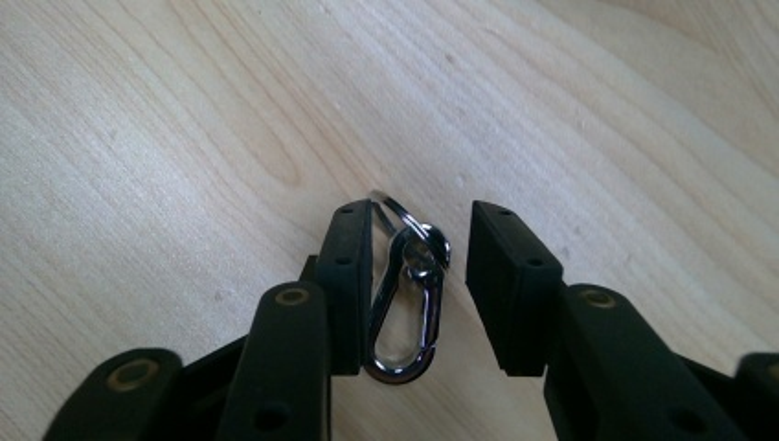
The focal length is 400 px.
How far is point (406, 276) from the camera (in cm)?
12.2
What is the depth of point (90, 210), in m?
0.113
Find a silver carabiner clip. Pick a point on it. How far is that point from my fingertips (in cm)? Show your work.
Where the fingertips would meet: at (420, 243), depth: about 11.2 cm
Silver carabiner clip: at (419, 250), depth: about 12.0 cm
Forward = object depth - fingertip depth = 12.0 - 11.2 = 0.8 cm
Right of the fingertips: about 0.0 cm
Down from the fingertips: about 0.3 cm
Total distance = sqrt(forward^2 + right^2 + down^2) = sqrt(0.8^2 + 0.0^2 + 0.3^2) = 0.9 cm
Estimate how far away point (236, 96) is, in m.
0.118
